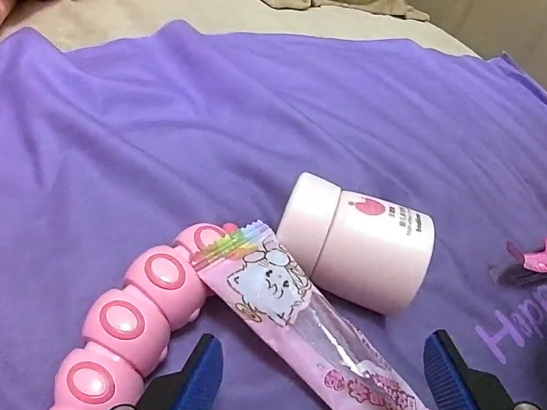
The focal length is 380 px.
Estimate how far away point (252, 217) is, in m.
0.190
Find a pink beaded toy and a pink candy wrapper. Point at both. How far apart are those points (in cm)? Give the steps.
Pink beaded toy: at (127, 326), depth ≈ 11.4 cm
Pink candy wrapper: at (248, 267), depth ≈ 14.1 cm
Offset across the image ≈ 4.2 cm
Depth offset = 14.1 − 11.4 = 2.7 cm
Straight-line distance = √(offset across the image² + depth offset²) = √(4.2² + 2.7²) = 5.0 cm
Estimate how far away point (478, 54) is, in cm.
75.2
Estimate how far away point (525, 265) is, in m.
0.219
